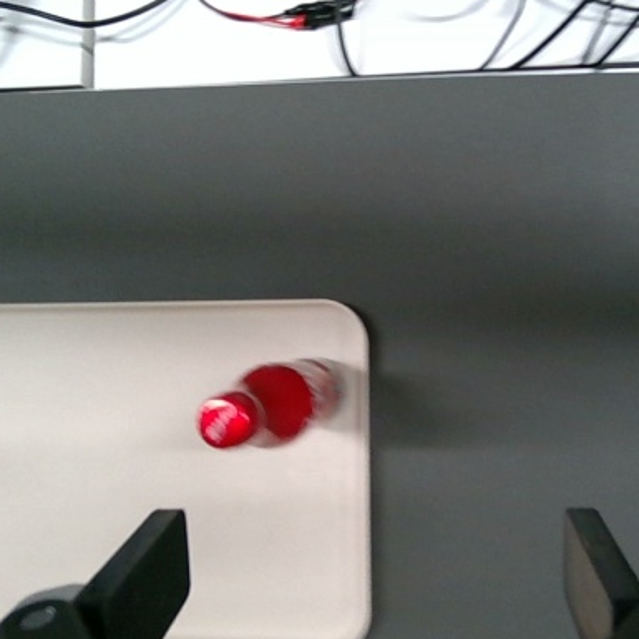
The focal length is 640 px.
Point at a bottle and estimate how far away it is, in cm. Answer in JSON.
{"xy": [278, 399], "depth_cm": 35.8}
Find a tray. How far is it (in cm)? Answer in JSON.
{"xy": [48, 415], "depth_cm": 51.0}
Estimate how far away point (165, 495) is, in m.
0.498
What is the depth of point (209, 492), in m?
0.496
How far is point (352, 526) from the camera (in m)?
0.485
